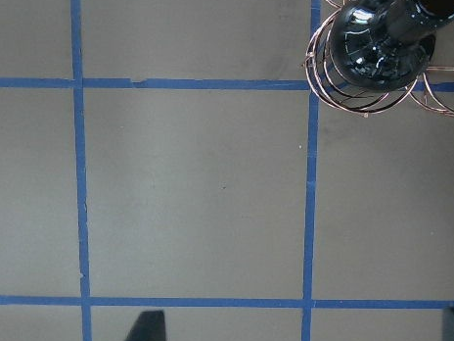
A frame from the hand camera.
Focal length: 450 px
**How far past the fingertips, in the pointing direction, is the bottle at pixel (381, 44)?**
5.2 in.

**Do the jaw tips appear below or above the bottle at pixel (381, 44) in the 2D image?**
Below.

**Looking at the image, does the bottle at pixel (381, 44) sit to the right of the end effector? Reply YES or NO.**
YES.

